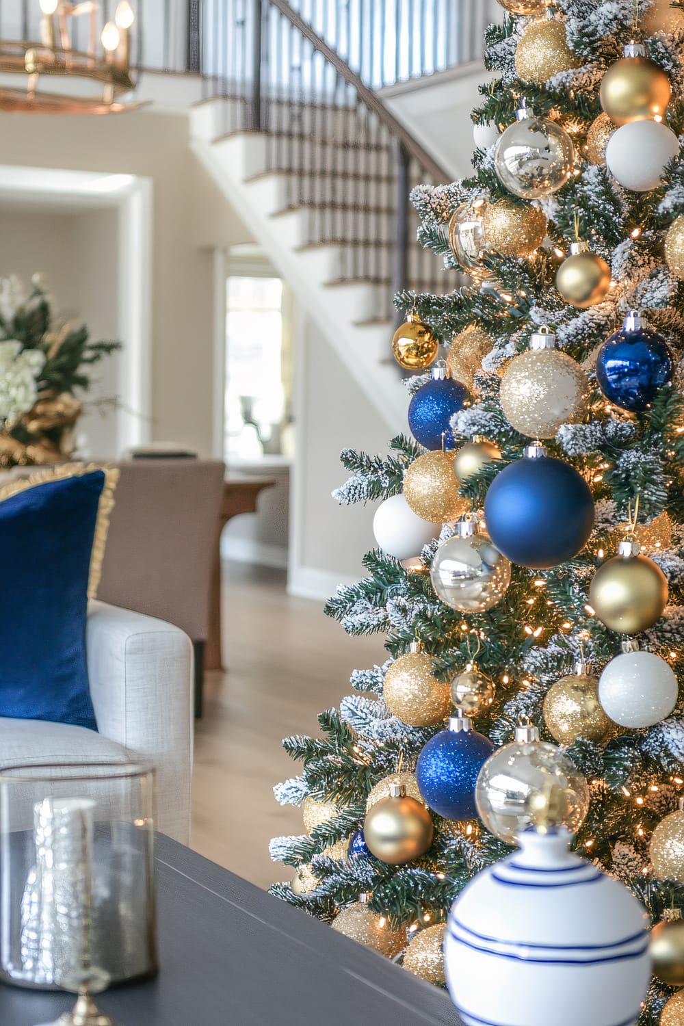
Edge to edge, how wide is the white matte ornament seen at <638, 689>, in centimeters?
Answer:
7.0 cm.
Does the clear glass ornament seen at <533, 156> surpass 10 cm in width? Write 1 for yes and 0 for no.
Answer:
0
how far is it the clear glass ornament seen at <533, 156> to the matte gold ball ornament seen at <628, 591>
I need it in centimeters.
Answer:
43.2 cm.
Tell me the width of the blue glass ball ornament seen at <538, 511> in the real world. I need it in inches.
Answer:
3.9 in.
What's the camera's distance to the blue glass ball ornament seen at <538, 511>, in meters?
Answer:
1.715 m.
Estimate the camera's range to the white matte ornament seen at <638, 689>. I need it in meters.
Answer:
1.728 m.
